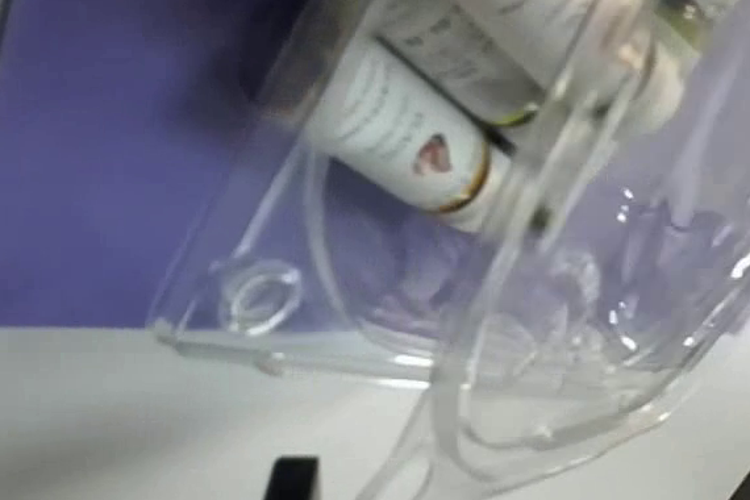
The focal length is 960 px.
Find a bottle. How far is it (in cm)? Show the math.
Location: (388, 125)
Edges: (383, 188), (441, 93)
Size in the image = sqrt((441 - 383)^2 + (188 - 93)^2) = 111 px
Physical size ≈ 2.3 cm
Distance = focal length * physical size / size in the image = 960 * 2.3 / 111 = 19.9 cm
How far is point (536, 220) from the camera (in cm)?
24.9
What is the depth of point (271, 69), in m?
0.198
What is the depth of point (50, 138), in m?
0.181
